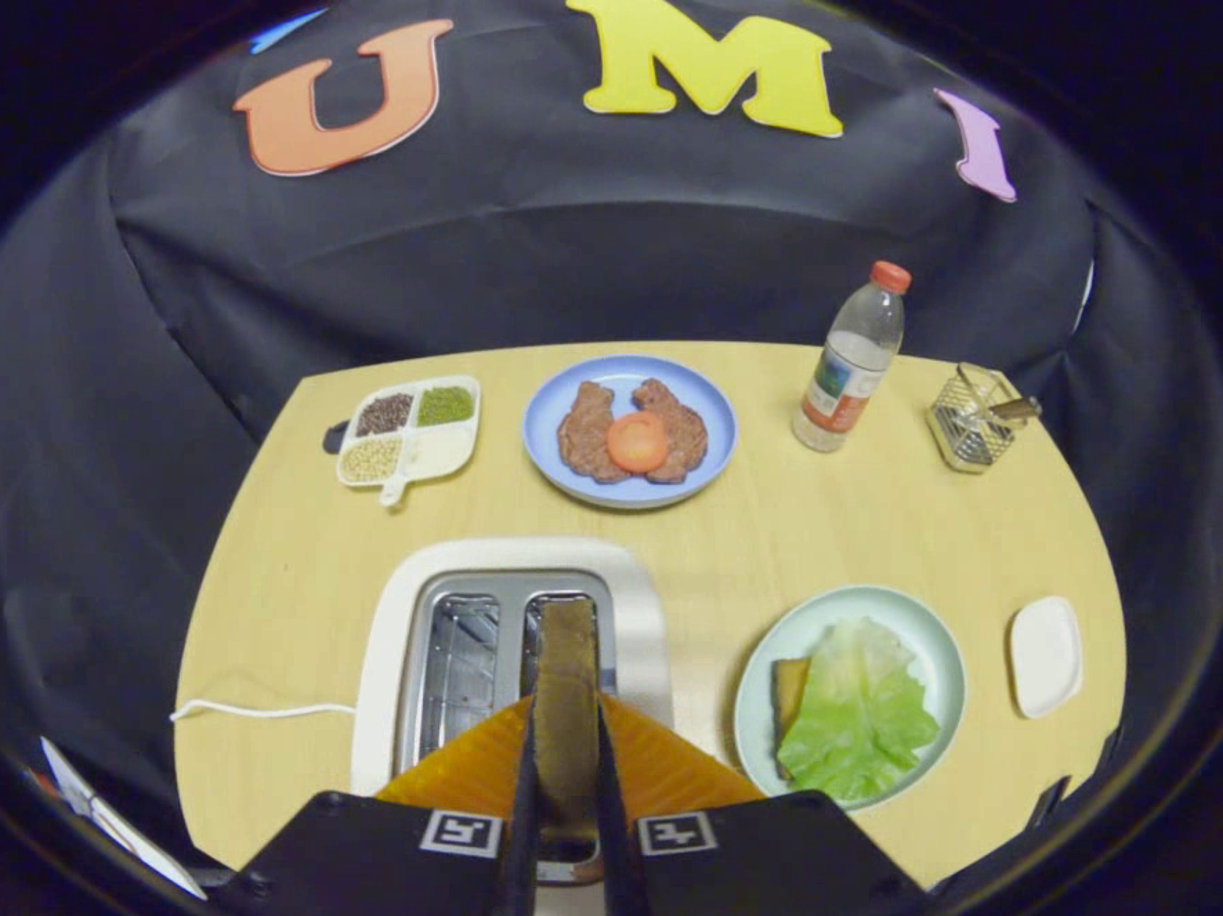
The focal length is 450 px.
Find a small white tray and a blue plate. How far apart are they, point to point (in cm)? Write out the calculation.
Small white tray: at (440, 444), depth ≈ 43.1 cm
Blue plate: at (618, 370), depth ≈ 47.5 cm
Difference across the image ≈ 21.0 cm
Depth difference = 47.5 − 43.1 = 4.4 cm
Total distance = √(difference across the image² + depth difference²) = √(21.0² + 4.4²) = 21.5 cm
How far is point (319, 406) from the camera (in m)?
0.522
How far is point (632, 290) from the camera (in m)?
0.566
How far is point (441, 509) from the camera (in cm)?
40.3
